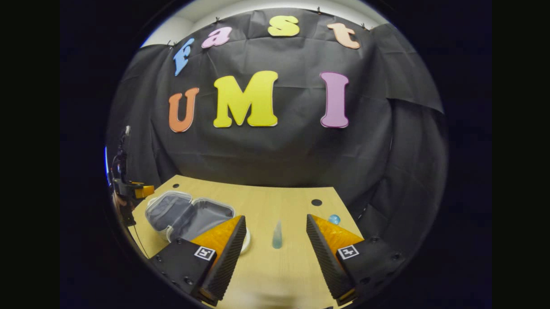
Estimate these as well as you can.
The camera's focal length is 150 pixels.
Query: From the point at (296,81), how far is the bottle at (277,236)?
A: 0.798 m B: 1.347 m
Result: A
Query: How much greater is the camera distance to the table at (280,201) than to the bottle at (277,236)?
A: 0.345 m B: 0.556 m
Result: A
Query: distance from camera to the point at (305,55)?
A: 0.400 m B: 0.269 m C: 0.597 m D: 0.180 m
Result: C
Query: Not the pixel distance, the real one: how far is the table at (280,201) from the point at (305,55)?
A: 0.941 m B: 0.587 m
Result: A
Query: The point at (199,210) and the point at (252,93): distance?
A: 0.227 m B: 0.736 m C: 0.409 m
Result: B
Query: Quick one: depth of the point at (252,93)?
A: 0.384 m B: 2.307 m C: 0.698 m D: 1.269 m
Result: C
